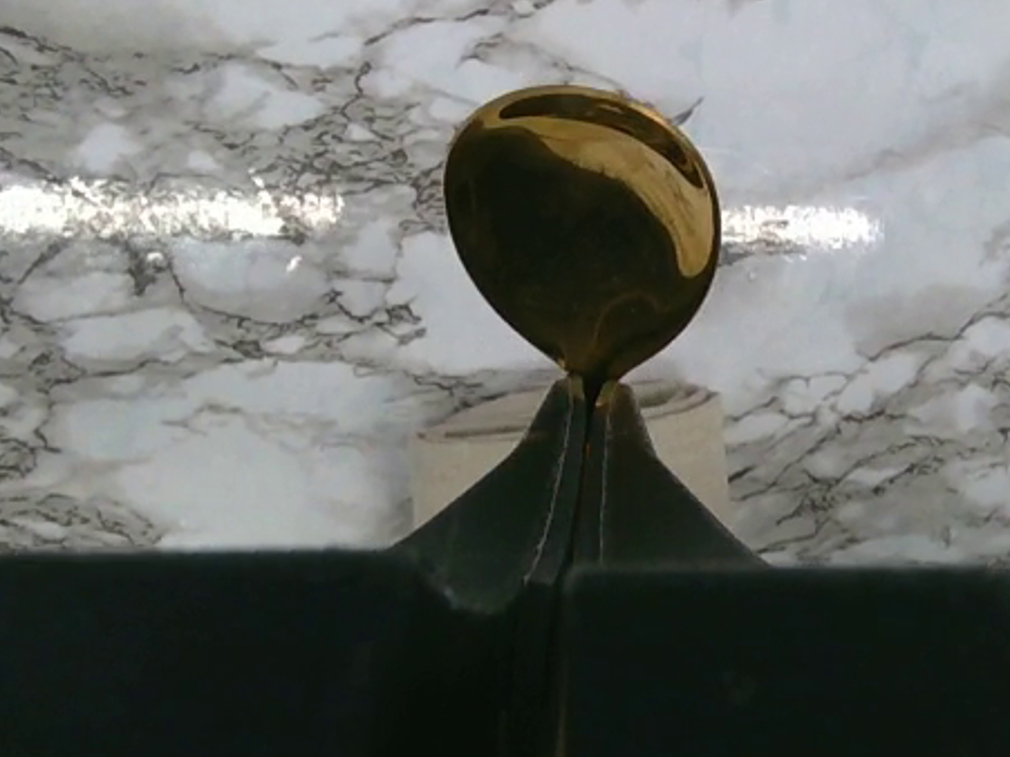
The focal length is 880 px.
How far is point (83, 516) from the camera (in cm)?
23.0
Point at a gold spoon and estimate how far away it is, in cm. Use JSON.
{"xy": [585, 213], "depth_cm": 13.5}
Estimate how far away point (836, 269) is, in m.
0.291
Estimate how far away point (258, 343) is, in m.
0.241
